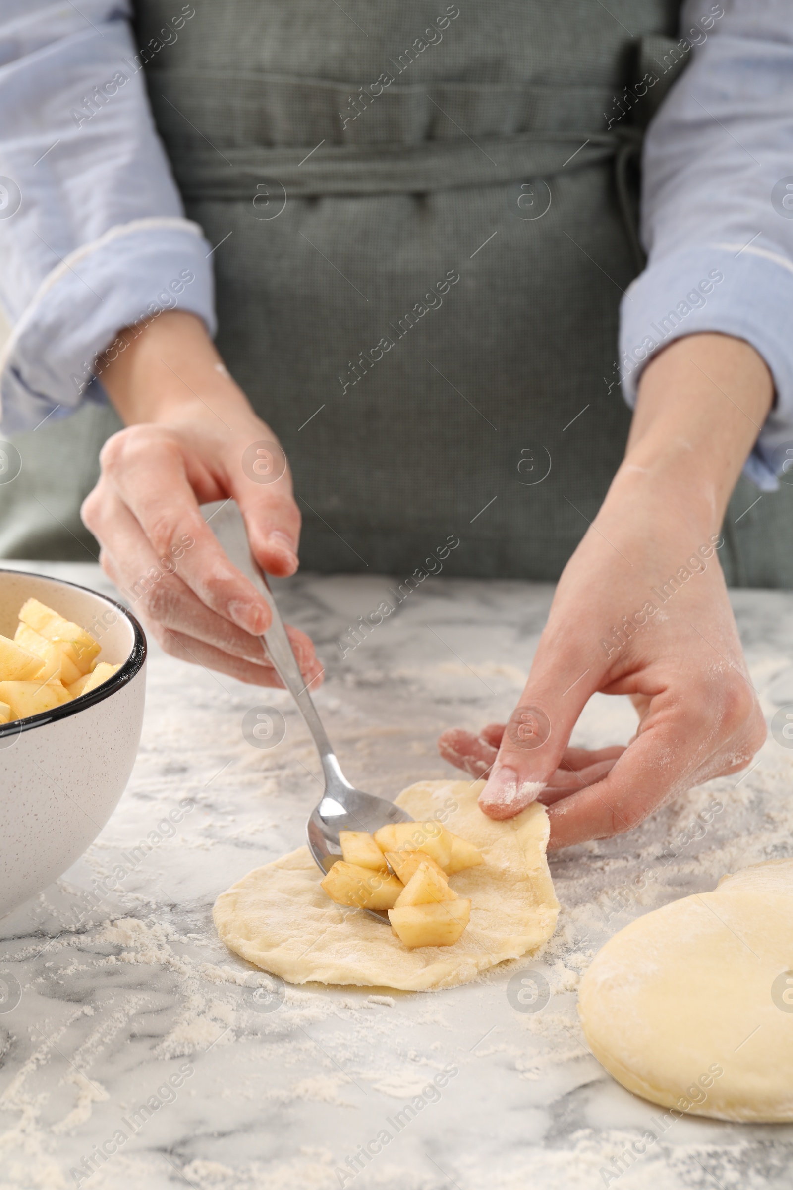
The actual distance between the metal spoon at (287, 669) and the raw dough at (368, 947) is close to eleven centimetres.
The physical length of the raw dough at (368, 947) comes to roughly ten centimetres.
